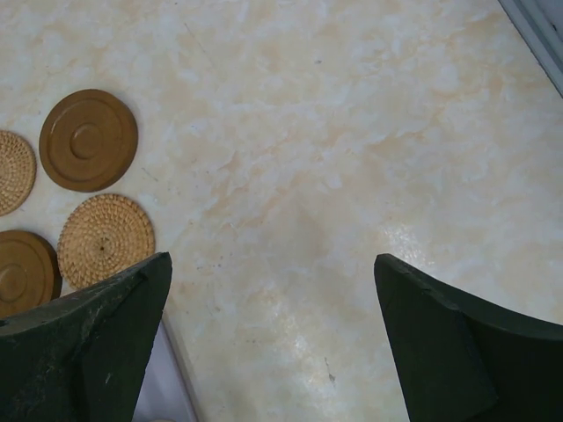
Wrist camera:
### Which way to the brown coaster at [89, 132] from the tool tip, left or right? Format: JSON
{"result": "left"}

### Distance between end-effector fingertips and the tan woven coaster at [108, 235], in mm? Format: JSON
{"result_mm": 258}

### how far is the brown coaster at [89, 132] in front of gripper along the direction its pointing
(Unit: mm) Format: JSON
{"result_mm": 217}

